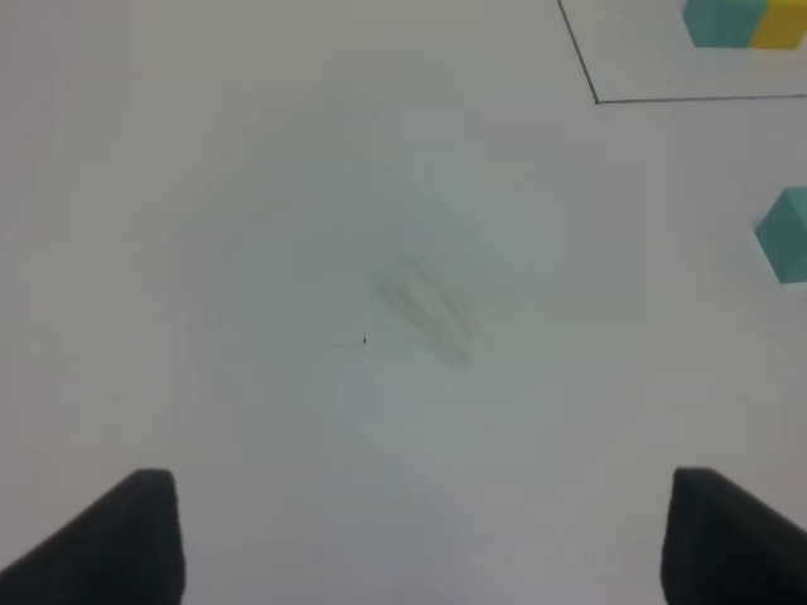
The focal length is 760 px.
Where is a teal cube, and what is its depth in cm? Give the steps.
Location: (789, 235)
Edge pixels: (781, 193), (781, 282)
Apparent size = 282 - 193 = 89 px
True size ~ 5.1 cm
Distance = focal length * true size / apparent size = 760 * 5.1 / 89 = 43.6 cm
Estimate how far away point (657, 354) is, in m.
0.409
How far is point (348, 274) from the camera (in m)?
0.429
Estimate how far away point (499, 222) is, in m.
0.456
